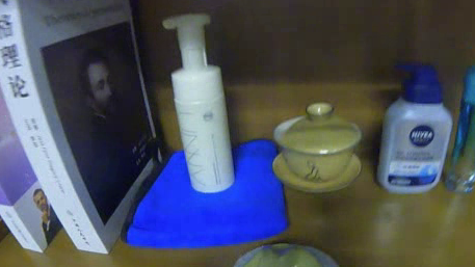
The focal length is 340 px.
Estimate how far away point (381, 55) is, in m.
0.319
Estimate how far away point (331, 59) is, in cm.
33.0
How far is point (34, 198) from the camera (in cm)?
24.8
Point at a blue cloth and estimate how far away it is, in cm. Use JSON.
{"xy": [188, 219], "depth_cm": 26.3}
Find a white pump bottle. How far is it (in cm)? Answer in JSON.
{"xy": [198, 81], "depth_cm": 26.0}
